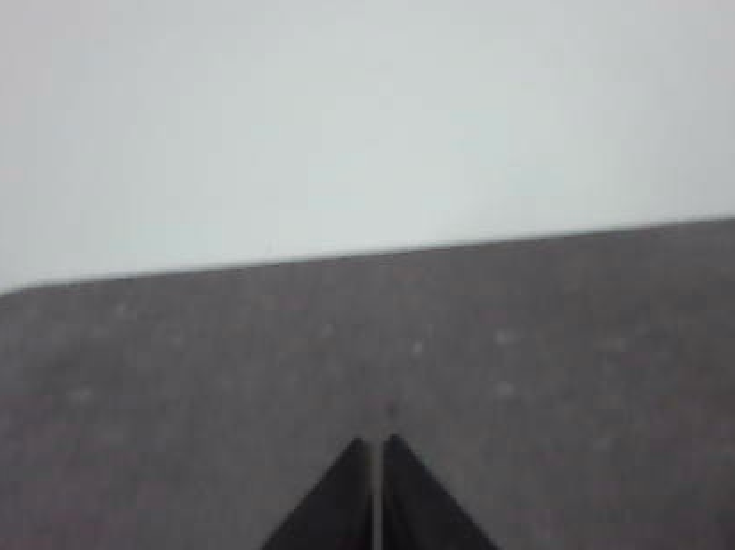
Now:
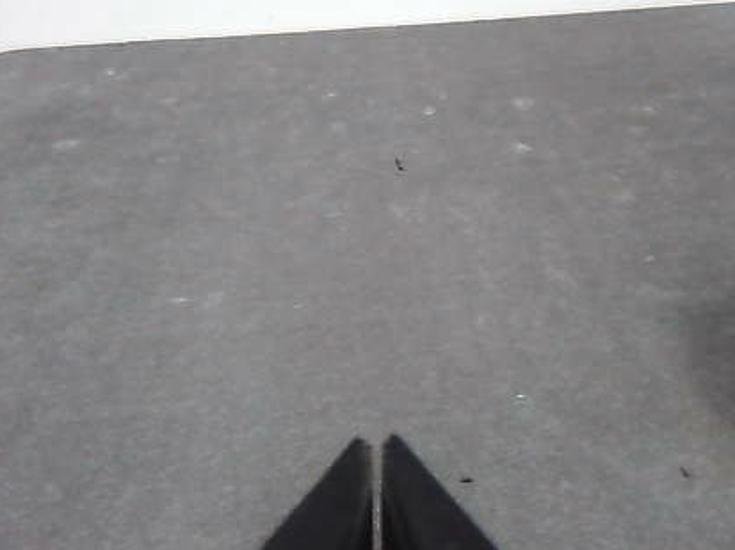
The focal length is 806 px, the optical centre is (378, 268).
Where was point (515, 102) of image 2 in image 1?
[497, 337]
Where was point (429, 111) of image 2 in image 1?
[418, 348]
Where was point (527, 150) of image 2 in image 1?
[509, 391]
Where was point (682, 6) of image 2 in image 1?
[645, 227]
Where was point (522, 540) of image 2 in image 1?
out of view
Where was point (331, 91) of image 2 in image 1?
[327, 327]
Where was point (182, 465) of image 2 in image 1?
out of view
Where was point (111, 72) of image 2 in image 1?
[123, 309]
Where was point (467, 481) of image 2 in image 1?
out of view
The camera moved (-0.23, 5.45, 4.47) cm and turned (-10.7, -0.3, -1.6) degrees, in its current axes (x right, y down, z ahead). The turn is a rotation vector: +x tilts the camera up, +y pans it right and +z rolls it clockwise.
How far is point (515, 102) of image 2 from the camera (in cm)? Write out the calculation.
Same point in image 1: (497, 337)
Lens distortion: small
Corrected for the turn = (497, 337) rotated by (10.7, 0.3, 1.6) degrees = (502, 189)
Shift in y = 189 - 102 = 87 px
Pixels from centre = 189 - 268 = -79 px
Depth = (focal length × move down - pixels from centre × move ahead) / shift = (806 × 5.45 - (-79) × 4.47) / 87 = (4392.7 - (-353.13)) / 87 = 4745.83 / 87 = 54.5 cm
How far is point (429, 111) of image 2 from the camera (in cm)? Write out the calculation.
Same point in image 1: (418, 348)
Lens distortion: small
Corrected for the turn = (418, 348) rotated by (10.7, 0.3, 1.6) degrees = (422, 198)
Shift in y = 198 - 111 = 87 px
Pixels from centre = 198 - 268 = -70 px
Depth = (focal length × move down - pixels from centre × move ahead) / shift = (806 × 5.45 - (-70) × 4.47) / 87 = (4392.7 - (-312.9)) / 87 = 4705.6 / 87 = 54.1 cm
